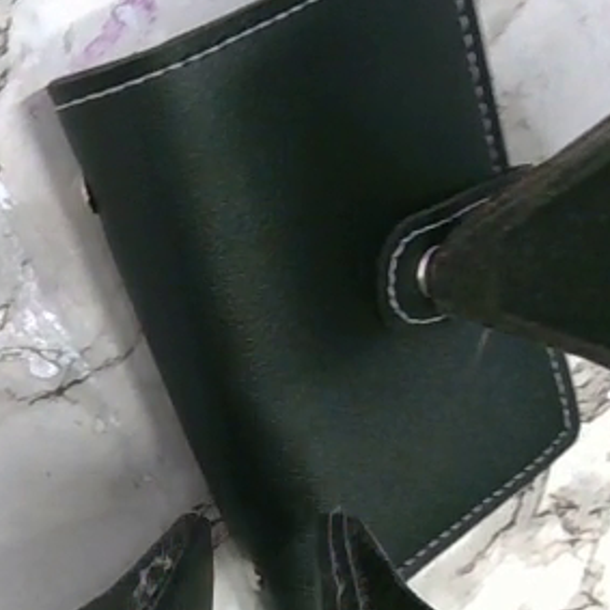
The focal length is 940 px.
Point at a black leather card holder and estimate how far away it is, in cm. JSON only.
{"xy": [298, 255], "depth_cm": 14.9}
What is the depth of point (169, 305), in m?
0.145
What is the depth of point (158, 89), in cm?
13.3
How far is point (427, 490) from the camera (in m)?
0.177
